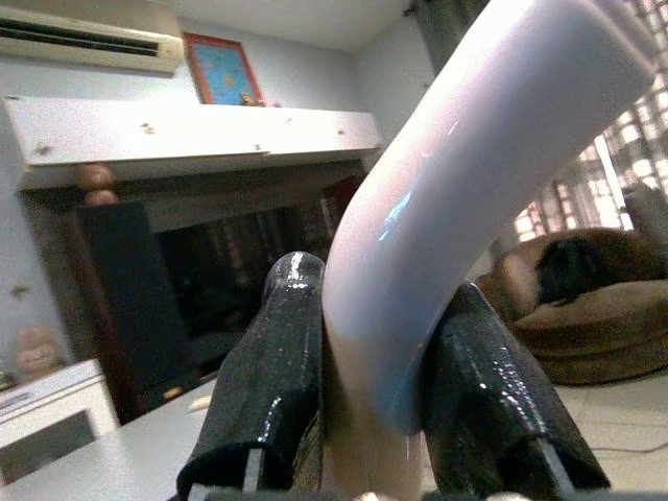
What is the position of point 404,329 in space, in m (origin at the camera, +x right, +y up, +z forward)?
(0.011, -0.013, 0.066)

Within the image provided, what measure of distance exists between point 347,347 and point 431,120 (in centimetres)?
3.8

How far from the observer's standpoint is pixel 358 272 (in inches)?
2.64

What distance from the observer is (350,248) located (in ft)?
0.228

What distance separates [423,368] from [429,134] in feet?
0.121

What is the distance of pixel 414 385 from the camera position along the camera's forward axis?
0.223 feet

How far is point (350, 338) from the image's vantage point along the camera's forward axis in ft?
0.224

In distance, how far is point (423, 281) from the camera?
2.53 inches

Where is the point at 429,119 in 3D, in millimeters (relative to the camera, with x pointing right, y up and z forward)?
(15, 19, 64)

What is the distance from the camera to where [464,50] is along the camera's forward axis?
0.215 feet

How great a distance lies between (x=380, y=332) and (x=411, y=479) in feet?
0.095

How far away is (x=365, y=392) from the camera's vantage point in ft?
0.226

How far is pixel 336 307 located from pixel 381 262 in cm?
1.2

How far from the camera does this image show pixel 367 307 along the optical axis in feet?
0.217

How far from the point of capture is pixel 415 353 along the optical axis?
0.221 feet

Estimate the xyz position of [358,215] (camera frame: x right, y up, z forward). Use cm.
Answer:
(0.4, 0.5, 7.0)

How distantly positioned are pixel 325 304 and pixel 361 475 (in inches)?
1.27
